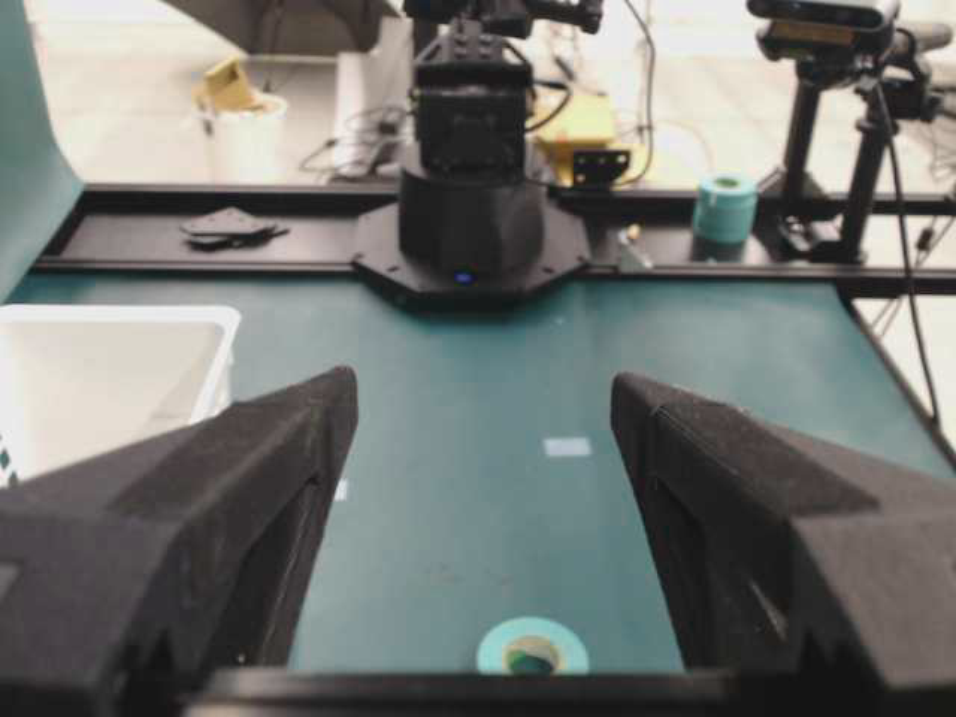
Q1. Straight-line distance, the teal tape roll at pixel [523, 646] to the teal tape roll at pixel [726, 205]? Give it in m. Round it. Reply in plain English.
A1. Somewhere around 0.56m.

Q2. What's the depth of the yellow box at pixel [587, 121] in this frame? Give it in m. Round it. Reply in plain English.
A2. 1.06m from the camera.

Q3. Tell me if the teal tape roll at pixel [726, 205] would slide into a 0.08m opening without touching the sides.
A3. Yes.

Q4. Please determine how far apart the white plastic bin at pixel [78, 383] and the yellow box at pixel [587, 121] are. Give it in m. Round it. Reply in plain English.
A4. About 0.69m apart.

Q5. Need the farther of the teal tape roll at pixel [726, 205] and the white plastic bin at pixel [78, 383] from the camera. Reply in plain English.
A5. The teal tape roll is deeper.

